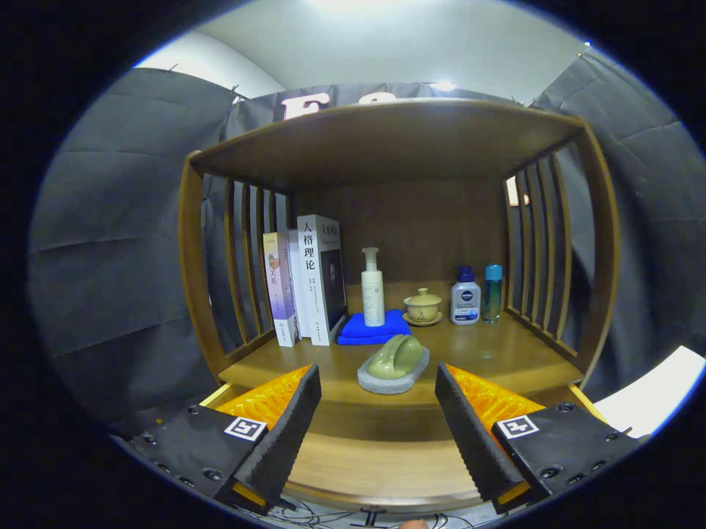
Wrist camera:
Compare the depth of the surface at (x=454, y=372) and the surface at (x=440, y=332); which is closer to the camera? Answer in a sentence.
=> The surface at (x=454, y=372) is nearer.
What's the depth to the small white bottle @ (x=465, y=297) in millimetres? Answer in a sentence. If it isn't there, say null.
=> The depth is 442 mm.
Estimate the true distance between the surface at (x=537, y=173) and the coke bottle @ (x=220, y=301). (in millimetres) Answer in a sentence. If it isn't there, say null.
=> null
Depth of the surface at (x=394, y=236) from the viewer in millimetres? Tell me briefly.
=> Looks like 552 mm.
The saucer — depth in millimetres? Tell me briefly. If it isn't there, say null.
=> Approximately 460 mm.
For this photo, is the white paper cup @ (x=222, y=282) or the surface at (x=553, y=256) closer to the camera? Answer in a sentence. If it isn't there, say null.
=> null
